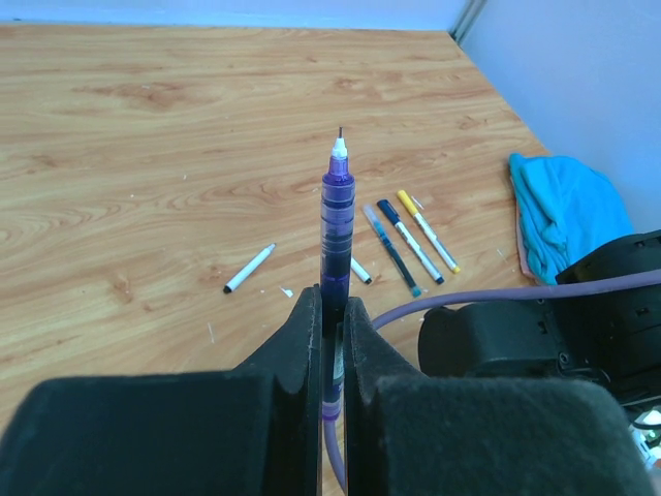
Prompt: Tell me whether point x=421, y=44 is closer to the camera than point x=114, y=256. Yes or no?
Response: no

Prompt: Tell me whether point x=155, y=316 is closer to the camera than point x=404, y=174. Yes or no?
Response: yes

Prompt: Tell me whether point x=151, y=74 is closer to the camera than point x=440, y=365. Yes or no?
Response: no

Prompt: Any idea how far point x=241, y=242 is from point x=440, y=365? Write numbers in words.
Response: twenty-nine centimetres

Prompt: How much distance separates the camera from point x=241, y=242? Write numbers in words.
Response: forty-seven centimetres

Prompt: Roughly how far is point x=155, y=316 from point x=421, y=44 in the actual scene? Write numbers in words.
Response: seventy-seven centimetres

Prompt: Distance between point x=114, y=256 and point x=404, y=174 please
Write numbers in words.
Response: forty-one centimetres

